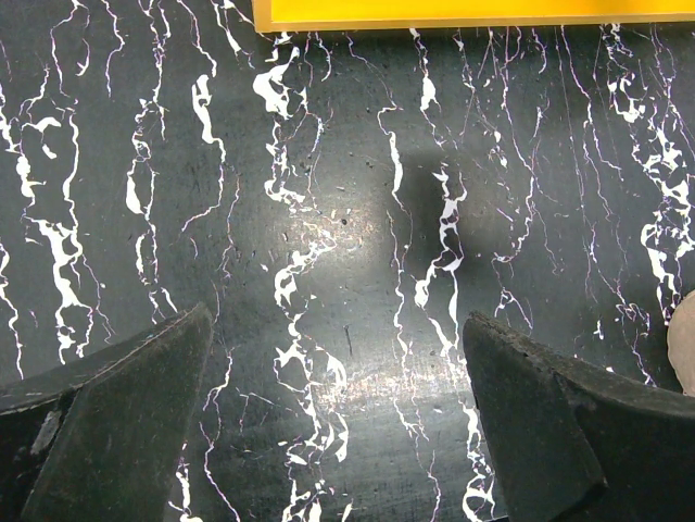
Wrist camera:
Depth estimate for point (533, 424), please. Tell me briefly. In this image, the depth of point (533, 424) is roughly 9.3 cm.
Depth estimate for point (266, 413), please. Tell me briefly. In this image, the depth of point (266, 413) is roughly 30.7 cm.
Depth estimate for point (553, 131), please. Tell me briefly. In this image, the depth of point (553, 131) is roughly 36.0 cm.
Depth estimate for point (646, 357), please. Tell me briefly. In this image, the depth of point (646, 357) is roughly 36.0 cm.
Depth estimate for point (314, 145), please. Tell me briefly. In this image, the depth of point (314, 145) is roughly 32.6 cm.
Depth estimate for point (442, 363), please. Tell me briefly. In this image, the depth of point (442, 363) is roughly 33.1 cm.
